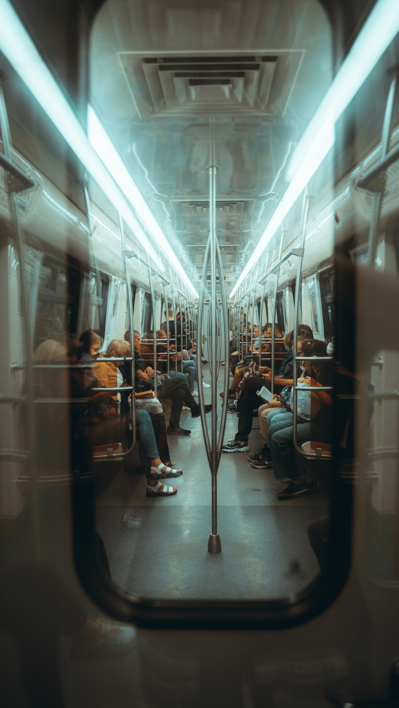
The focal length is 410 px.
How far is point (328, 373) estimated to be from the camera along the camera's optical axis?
268cm

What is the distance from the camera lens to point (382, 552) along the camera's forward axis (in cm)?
154

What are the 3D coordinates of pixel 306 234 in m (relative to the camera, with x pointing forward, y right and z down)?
(3.63, 0.94, -1.06)

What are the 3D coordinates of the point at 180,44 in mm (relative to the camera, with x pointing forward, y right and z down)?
(1443, -67, -1087)

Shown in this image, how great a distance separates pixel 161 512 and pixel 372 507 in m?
1.51

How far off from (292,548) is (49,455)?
1.40 meters

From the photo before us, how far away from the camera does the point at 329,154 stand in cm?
217

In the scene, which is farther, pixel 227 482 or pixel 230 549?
pixel 227 482

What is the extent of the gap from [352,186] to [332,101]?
748 mm

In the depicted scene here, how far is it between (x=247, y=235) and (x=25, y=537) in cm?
270

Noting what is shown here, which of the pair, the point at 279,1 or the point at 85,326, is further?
the point at 85,326

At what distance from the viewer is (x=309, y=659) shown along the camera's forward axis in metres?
1.37

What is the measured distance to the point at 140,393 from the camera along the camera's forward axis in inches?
132

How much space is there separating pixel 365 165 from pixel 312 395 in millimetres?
1452

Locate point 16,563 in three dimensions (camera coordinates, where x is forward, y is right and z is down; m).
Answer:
(1.52, -0.68, 0.78)

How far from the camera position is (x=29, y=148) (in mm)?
1935

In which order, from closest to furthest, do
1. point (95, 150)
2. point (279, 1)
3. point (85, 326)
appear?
point (279, 1) < point (95, 150) < point (85, 326)

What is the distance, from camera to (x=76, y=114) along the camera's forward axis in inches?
69.6

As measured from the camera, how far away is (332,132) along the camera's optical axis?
77.2 inches

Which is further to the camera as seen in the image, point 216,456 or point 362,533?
point 216,456

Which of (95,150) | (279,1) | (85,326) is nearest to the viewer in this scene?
(279,1)

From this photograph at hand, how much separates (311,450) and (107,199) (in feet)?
7.37

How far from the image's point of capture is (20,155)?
6.23 feet
